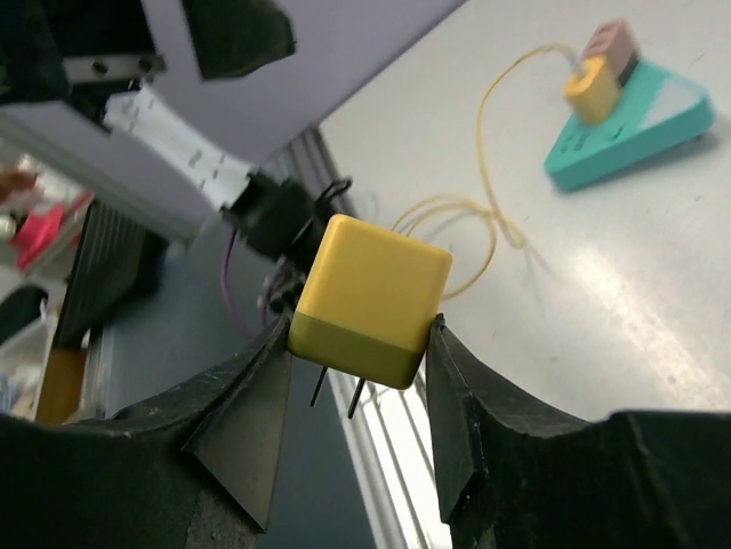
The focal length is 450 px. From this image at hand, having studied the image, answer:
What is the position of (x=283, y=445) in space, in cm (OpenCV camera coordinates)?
(-10.0, 19.0, 49.2)

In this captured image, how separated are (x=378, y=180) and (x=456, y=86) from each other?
168mm

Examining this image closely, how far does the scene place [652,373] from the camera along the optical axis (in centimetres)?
33.2

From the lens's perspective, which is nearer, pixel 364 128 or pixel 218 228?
pixel 364 128

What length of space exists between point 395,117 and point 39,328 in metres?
1.120

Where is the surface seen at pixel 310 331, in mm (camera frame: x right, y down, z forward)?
(-19, 17, 130)

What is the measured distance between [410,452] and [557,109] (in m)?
0.397

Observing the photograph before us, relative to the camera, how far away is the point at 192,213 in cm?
79.7

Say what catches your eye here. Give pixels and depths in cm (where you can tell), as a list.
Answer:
- cable [455,206]
- plug [368,300]: 13.1 cm

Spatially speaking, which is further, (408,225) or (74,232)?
(74,232)

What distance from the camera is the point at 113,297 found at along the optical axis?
2.652ft

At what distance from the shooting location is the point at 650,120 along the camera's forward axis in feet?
1.242

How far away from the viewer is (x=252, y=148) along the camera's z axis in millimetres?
766

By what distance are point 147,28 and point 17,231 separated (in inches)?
51.84

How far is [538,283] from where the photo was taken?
16.38 inches

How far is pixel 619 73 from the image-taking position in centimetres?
41.2

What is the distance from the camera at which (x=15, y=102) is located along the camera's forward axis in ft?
0.569

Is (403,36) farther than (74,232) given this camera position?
No
